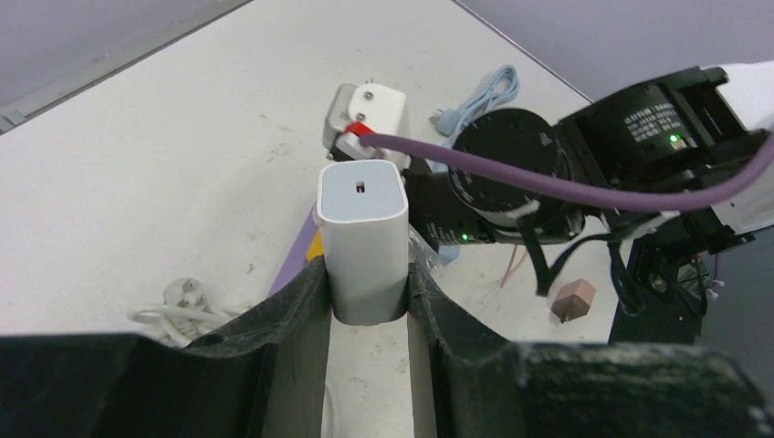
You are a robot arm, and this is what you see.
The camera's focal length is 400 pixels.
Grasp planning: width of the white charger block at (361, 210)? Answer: 25 millimetres.
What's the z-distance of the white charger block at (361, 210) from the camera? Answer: 115 millimetres.
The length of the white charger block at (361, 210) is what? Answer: 55 millimetres.
